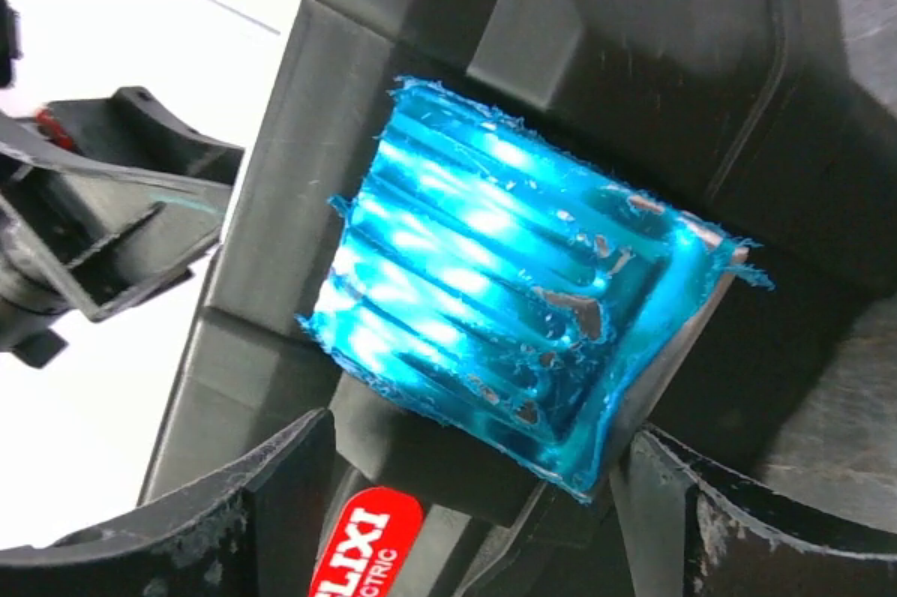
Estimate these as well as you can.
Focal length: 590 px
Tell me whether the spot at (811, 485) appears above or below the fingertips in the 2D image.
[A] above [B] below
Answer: B
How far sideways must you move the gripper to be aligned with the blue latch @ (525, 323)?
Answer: Right by 0.010 m
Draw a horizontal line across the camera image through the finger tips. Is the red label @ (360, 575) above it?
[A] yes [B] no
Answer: B
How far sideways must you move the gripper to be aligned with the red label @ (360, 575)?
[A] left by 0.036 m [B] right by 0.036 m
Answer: A
